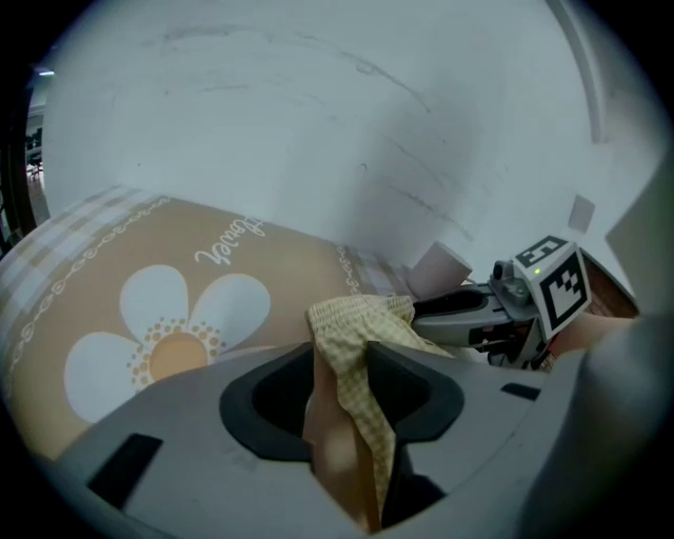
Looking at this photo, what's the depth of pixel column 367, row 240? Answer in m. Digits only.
0.302

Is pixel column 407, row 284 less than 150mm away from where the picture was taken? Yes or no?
No

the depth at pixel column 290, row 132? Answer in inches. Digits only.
6.9

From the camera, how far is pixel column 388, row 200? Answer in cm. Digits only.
26.0

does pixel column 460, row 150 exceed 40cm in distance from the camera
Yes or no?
No

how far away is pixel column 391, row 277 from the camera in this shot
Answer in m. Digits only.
0.276

